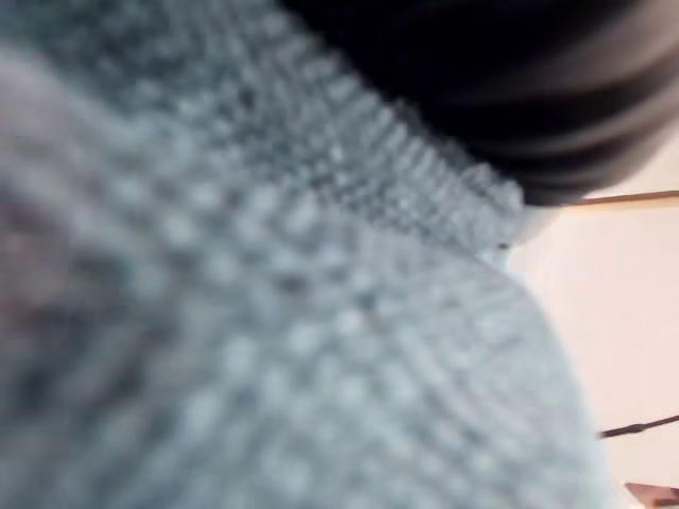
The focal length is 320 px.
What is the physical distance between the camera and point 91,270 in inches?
1.55

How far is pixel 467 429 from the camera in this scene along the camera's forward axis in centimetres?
6.8

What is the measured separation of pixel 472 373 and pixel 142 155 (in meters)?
0.075

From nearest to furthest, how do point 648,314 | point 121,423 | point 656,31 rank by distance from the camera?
point 121,423
point 656,31
point 648,314

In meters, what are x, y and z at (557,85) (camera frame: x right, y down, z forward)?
(0.049, -0.042, 0.075)

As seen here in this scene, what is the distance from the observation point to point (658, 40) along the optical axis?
0.069 meters

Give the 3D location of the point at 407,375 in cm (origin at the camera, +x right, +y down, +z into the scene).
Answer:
(0.9, 1.7, 4.9)

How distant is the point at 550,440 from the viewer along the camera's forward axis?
2.98 inches

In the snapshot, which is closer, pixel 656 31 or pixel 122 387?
pixel 122 387

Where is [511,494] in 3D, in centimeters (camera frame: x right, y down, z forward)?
(3.3, 4.6, 6.5)

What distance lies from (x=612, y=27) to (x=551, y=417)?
0.287 ft

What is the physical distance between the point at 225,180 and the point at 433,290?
0.040 meters

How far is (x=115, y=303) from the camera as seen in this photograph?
0.040 m

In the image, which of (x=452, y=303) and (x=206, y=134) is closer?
(x=206, y=134)

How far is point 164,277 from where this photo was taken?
0.041 m

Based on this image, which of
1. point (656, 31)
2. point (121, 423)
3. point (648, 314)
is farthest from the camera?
point (648, 314)

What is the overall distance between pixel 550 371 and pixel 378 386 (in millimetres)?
67

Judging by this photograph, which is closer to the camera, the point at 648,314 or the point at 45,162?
the point at 45,162

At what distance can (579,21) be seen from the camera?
0.214ft

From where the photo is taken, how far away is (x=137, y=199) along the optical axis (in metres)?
0.041

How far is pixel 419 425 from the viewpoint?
4.6 centimetres

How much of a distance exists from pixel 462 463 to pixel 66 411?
0.213ft

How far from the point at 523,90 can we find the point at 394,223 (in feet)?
0.161
